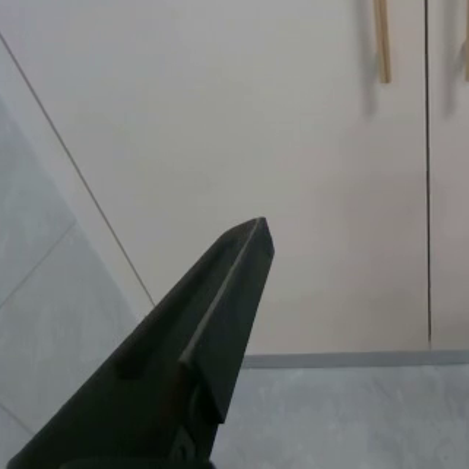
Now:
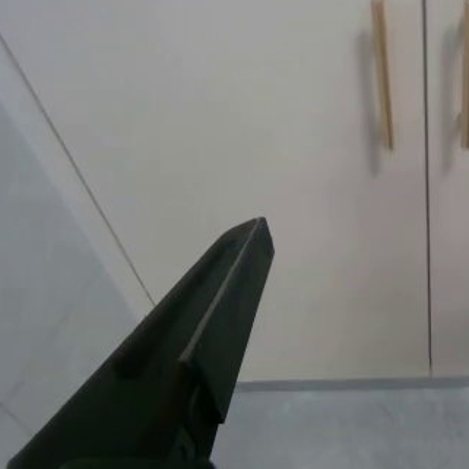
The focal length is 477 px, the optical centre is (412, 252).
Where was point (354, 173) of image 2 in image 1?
[347, 113]
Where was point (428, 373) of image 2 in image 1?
[427, 346]
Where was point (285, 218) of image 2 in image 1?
[273, 167]
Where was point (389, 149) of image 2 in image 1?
[385, 85]
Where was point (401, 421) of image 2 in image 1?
[398, 399]
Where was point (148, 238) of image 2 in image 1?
[125, 191]
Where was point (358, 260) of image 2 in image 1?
[353, 217]
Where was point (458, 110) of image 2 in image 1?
[461, 39]
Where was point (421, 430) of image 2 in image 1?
[420, 408]
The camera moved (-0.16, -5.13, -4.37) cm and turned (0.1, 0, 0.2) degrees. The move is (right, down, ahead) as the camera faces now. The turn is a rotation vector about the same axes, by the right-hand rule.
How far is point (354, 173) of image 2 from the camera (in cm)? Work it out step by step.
Same point in image 1: (347, 113)
Lens distortion: small
Without the rotation = (347, 113) rotated by (-0.1, 0, -0.2) degrees = (347, 114)
Shift in y = 114 − 173 = -59 px
Pixels from centre = 114 − 252 = -138 px
Depth = (focal length × move down − pixels from centre × move ahead) / shift = (477 × (-5.13) − (-138) × (-4.37)) / (-59) = (-2447.01 − 603.06) / (-59) = -3050.07 / (-59) = 51.7 cm
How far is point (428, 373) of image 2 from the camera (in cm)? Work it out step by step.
Same point in image 1: (427, 346)
Lens distortion: small
Without the rotation = (427, 346) rotated by (-0.1, 0, -0.2) degrees = (427, 347)
Shift in y = 347 − 373 = -26 px
Pixels from centre = 347 − 252 = 95 px
Depth = (focal length × move down − pixels from centre × move ahead) / shift = (477 × (-5.13) − 95 × (-4.37)) / (-26) = (-2447.01 − (-415.15)) / (-26) = -2031.86 / (-26) = 78.1 cm
